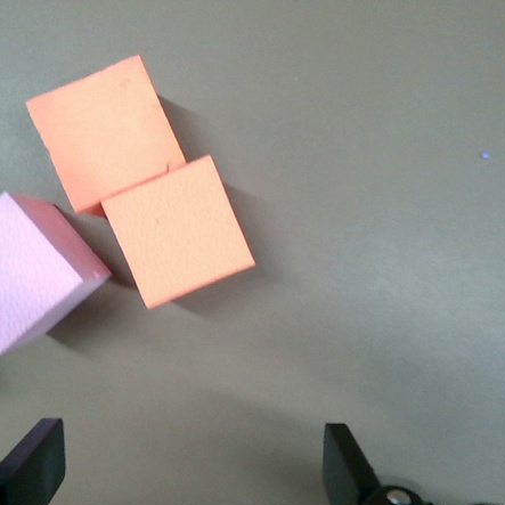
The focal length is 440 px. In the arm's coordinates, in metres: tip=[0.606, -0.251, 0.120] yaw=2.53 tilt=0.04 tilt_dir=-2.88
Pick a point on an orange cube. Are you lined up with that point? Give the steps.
Orange cube: at (103, 128)
Where the gripper would land: (201, 362)
Offset right in the picture ≈ -0.045 m
Offset up in the picture ≈ 0.135 m
Picture right, in the arm's axes = (cos(yaw), sin(yaw)) = (cos(2.53), sin(2.53)) = (-0.819, 0.574)
Picture up, in the arm's axes = (-sin(yaw), cos(yaw)) = (-0.574, -0.819)
Move = offset right * picture right + offset up * picture up = -0.045 * (-0.819, 0.574) + 0.135 * (-0.574, -0.819) = (-0.041, -0.136) m
New position = tip + move = (0.606, -0.251) + (-0.041, -0.136) = (0.565, -0.387) m
Length of the move = sqrt((-0.041)^2 + (-0.136)^2) = 0.142 m
Lined up (within 0.02 m)? 0.142 >= 0.02, so no
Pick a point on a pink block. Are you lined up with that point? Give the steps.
Pink block: at (17, 268)
Where the gripper would land: (201, 362)
Offset right in the picture ≈ -0.089 m
Offset up in the picture ≈ 0.066 m
Picture right, in the arm's axes = (cos(yaw), sin(yaw)) = (cos(2.53), sin(2.53)) = (-0.819, 0.574)
Picture up, in the arm's axes = (-sin(yaw), cos(yaw)) = (-0.574, -0.819)
Move = offset right * picture right + offset up * picture up = -0.089 * (-0.819, 0.574) + 0.066 * (-0.574, -0.819) = (0.035, -0.105) m
New position = tip + move = (0.606, -0.251) + (0.035, -0.105) = (0.641, -0.356) m
Length of the move = sqrt(0.035^2 + (-0.105)^2) = 0.111 m
Lined up (within 0.02 m)? 0.111 >= 0.02, so no
